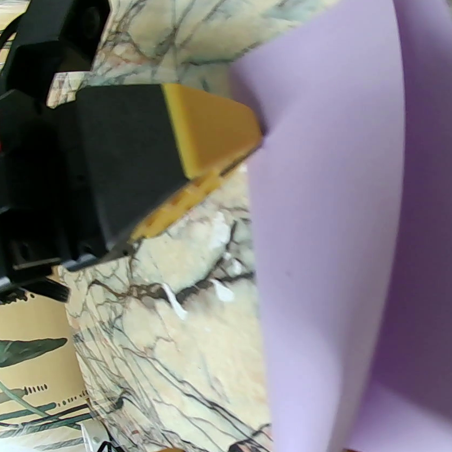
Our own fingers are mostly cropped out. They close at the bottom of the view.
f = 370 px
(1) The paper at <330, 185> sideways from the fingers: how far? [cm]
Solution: right by 2.1
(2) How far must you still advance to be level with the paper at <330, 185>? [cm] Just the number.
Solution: 6.2
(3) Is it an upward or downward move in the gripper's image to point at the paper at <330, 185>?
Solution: up
